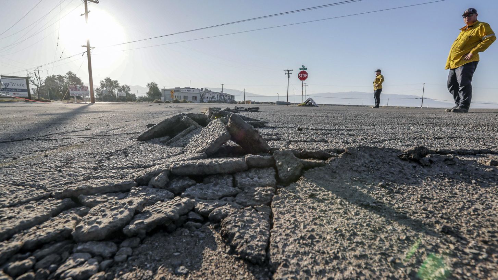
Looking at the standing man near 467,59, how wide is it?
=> Approximately 57 centimetres
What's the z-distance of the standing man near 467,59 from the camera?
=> Approximately 485 centimetres
